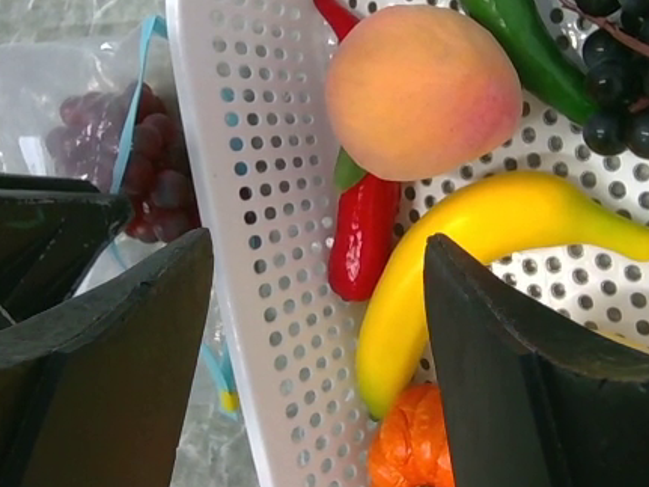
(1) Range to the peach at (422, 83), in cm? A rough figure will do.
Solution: It's roughly 21 cm from the lens.
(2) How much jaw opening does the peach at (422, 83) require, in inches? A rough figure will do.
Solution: Somewhere near 3 in.
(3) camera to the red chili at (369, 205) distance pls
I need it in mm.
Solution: I'd say 282 mm.
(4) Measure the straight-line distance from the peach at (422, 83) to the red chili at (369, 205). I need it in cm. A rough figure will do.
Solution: It comes to 9 cm.
